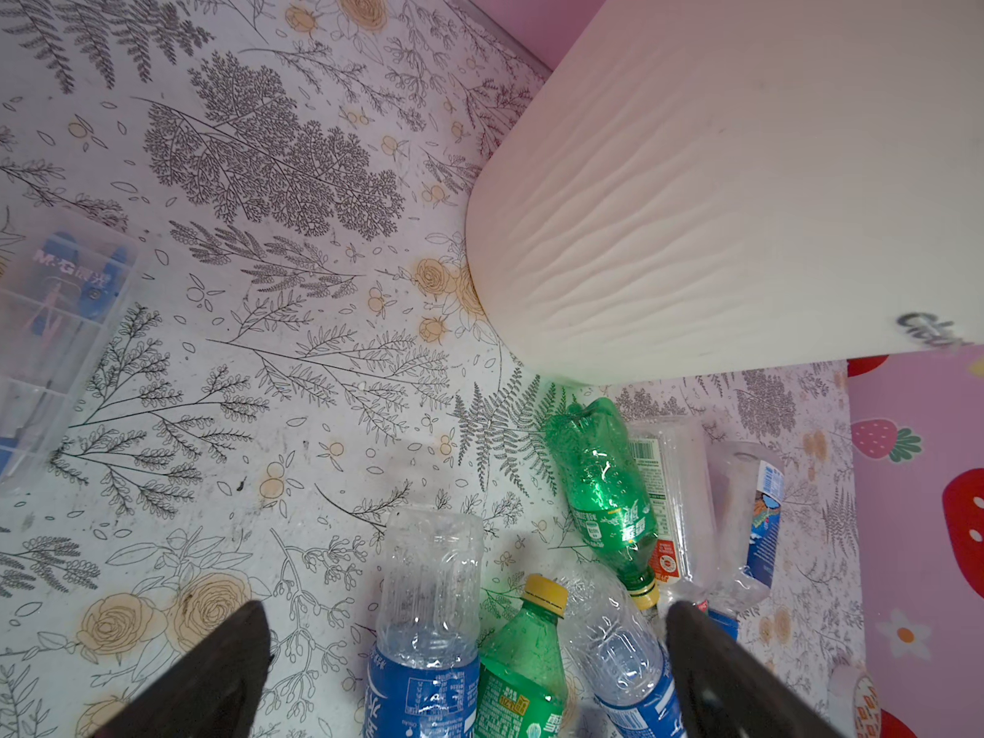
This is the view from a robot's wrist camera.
[request] Horizontal alignment with the green yellow-capped bottle at pixel column 601, row 478 requires moving which way, left or right?
a) left
b) right
[reply] b
[request] If we only count the gripper's forward direction, how far is the green yellow-capped bottle at pixel column 601, row 478 from the fingertips?
a) 345mm
b) 190mm
c) 104mm
[reply] b
